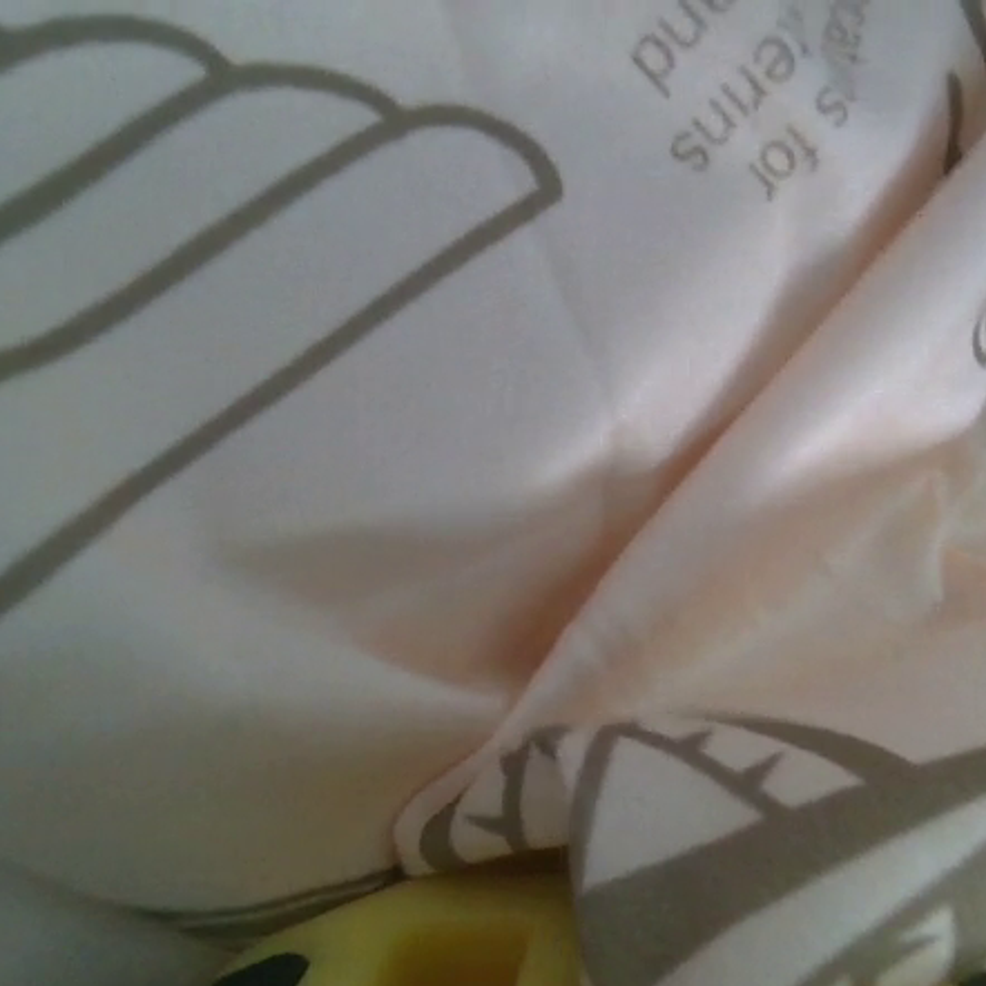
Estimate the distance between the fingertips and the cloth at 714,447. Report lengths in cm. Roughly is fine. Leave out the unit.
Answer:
5
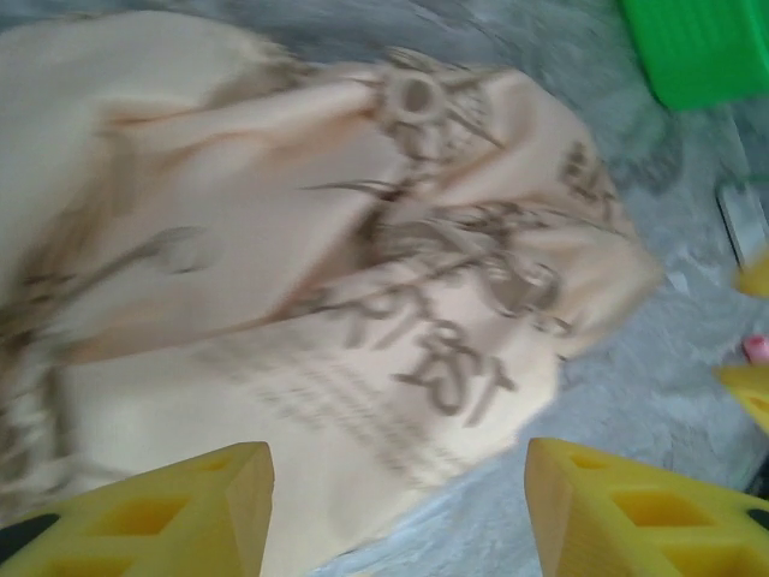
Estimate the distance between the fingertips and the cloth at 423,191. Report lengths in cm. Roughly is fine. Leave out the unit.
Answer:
12
